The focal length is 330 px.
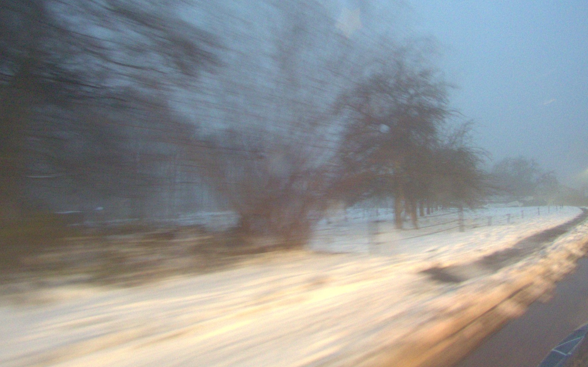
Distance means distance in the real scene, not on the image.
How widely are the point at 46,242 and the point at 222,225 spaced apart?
8.81 feet

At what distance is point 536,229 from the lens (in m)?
10.7

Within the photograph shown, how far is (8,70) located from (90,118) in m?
1.59

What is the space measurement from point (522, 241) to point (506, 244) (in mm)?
944

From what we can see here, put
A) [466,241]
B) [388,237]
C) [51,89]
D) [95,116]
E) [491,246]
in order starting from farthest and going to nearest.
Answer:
1. [388,237]
2. [466,241]
3. [491,246]
4. [51,89]
5. [95,116]

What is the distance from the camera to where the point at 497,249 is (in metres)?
7.97

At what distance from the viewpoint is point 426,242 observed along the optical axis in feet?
28.3

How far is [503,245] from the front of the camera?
829cm

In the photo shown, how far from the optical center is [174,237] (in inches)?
227

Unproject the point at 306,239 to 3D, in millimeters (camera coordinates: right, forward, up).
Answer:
(508, 13079, -2133)

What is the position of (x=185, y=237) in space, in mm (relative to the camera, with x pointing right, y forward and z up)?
(-2131, 6509, -1012)

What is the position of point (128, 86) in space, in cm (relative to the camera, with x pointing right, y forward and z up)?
(-168, 338, 95)

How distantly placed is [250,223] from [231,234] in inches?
16.5

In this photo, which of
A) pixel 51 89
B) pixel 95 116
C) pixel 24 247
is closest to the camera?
pixel 95 116

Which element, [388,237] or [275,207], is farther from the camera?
[388,237]

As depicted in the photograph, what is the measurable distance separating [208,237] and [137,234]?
129cm

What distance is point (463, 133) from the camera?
836 inches

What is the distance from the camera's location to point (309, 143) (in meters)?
6.03

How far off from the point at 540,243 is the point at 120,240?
389 inches

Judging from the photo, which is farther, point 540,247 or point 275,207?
point 540,247

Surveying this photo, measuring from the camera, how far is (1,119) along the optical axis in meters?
8.20

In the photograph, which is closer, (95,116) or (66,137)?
(95,116)

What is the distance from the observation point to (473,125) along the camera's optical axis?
2148cm
